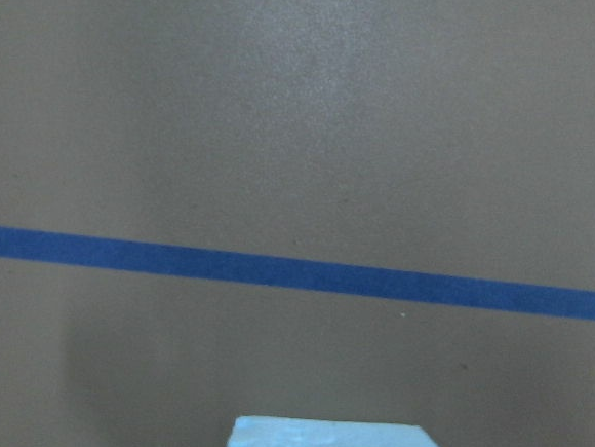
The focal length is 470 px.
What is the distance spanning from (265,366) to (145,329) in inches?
1.63

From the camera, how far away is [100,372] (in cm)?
15.2

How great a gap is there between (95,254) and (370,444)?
0.347 feet

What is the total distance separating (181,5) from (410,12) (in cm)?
8.2

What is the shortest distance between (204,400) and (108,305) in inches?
1.74

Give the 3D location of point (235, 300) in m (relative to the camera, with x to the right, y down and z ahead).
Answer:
(-0.021, 0.026, 0.158)

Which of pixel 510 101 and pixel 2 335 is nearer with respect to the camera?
pixel 2 335

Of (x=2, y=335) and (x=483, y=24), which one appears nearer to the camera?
(x=2, y=335)

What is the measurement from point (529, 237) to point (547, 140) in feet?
0.12

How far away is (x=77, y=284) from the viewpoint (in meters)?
0.15

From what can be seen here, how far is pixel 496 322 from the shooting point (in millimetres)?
164

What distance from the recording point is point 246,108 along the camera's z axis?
0.16m

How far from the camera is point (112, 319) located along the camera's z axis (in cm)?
15.4

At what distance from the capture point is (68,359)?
15.2 centimetres

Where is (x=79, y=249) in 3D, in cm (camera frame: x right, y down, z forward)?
(-7.2, 0.8, 15.5)

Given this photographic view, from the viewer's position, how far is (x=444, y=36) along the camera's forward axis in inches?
6.76

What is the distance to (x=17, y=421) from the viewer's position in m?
0.15

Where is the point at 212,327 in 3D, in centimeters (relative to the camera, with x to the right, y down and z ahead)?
(-2.8, 3.4, 15.6)

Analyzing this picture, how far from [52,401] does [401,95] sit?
6.13 inches

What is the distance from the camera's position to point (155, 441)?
0.497 ft
